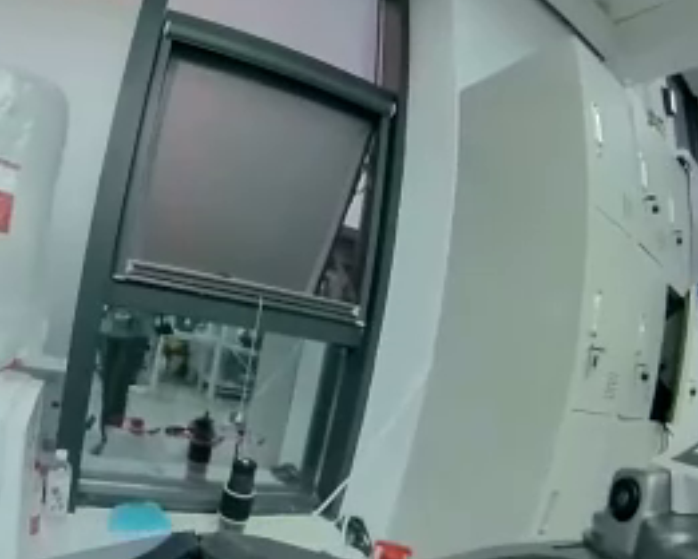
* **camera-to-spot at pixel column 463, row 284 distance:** 47.2 in
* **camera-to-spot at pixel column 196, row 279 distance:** 43.8 in
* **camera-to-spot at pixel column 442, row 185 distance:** 53.3 in
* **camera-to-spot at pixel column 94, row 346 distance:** 35.2 in
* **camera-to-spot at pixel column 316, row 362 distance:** 62.4 in
